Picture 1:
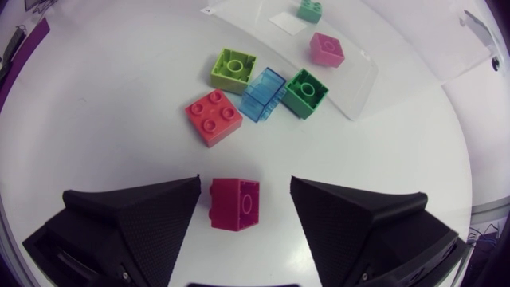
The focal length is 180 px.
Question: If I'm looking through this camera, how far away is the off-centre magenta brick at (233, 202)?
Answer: Around 9.9cm.

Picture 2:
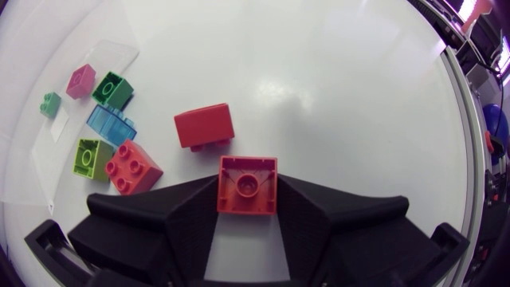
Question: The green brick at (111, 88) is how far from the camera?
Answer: Around 12.5cm.

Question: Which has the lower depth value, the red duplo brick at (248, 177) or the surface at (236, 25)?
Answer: The closer one is the red duplo brick at (248, 177).

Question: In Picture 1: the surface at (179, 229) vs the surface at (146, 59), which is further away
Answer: The farther one is the surface at (146, 59).

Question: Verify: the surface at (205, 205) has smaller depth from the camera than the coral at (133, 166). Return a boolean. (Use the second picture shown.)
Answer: true

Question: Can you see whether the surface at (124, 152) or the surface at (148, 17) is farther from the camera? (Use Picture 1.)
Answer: The surface at (148, 17) is further away.

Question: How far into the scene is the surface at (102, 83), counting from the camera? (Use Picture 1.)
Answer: I'd estimate 14.3cm.

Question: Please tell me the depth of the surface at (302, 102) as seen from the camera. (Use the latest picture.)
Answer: 13.8cm.

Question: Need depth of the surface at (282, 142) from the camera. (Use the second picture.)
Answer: Depth: 12.5cm.

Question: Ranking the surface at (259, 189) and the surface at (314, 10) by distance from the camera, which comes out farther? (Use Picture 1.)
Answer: The surface at (314, 10) is farther.

